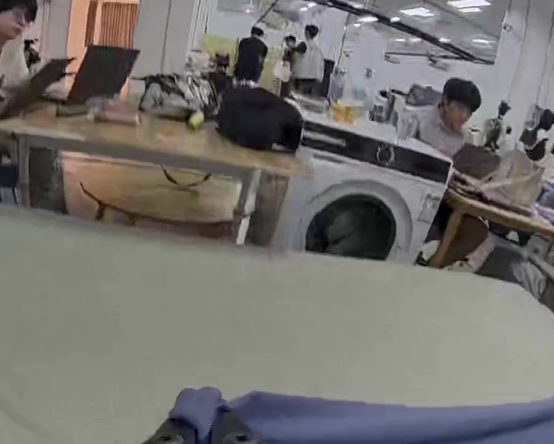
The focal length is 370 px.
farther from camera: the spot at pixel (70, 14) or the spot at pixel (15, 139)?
The spot at pixel (70, 14)
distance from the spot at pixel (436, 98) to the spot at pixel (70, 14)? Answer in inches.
Approx. 213.7 inches
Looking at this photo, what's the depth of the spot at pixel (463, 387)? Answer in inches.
Approx. 23.5 inches
